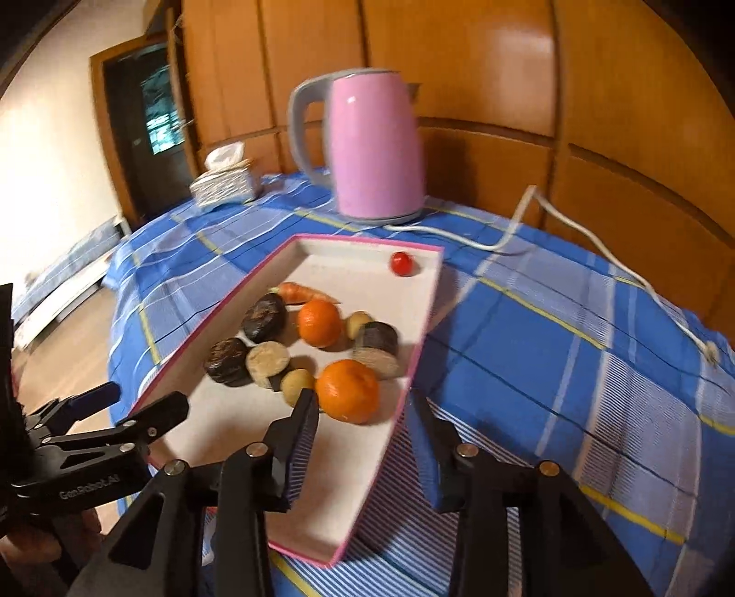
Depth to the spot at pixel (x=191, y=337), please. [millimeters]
Roughly 220 millimeters from the viewpoint.
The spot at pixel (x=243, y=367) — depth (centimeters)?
The depth is 20.5 centimeters.
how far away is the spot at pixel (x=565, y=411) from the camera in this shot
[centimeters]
Estimated at 17.5 centimeters.
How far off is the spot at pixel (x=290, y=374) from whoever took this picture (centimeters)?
Somewhere near 18.9 centimeters.
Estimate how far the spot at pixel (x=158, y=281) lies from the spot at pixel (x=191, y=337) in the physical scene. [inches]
~9.4 inches
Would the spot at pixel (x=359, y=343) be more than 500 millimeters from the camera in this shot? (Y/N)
N.
